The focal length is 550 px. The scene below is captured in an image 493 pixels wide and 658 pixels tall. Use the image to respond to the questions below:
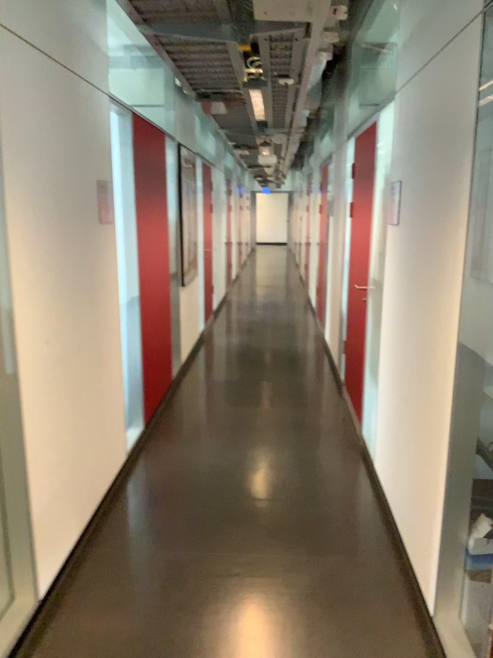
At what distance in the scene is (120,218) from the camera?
337 centimetres

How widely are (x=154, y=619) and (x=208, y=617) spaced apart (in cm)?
21

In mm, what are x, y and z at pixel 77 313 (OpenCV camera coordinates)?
(-765, -37, 2496)

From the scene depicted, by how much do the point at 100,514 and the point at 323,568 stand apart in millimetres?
1177

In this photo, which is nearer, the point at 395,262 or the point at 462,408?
the point at 462,408

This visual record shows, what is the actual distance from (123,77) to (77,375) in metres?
1.77

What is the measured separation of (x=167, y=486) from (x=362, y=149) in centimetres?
240

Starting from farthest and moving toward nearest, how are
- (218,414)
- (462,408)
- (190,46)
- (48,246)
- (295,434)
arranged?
(218,414), (295,434), (190,46), (48,246), (462,408)

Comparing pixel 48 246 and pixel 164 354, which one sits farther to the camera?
pixel 164 354

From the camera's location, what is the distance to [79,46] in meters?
2.45

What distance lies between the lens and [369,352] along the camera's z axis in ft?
12.1

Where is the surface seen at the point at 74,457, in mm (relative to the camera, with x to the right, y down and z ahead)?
(-779, 618, 2504)

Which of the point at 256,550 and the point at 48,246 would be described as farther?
the point at 256,550

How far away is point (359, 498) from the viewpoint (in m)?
3.03

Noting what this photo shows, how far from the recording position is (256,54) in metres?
2.48

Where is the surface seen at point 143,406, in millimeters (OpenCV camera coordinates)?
(-718, 595, 3883)

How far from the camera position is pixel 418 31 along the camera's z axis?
2285mm

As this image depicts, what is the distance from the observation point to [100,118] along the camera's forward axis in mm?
2771

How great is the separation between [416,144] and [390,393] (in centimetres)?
118

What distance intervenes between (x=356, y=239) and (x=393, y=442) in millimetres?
1533

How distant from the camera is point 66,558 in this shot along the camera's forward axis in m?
2.43

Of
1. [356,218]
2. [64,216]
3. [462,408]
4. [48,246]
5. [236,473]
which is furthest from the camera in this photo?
[356,218]

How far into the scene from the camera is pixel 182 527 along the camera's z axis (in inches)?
109
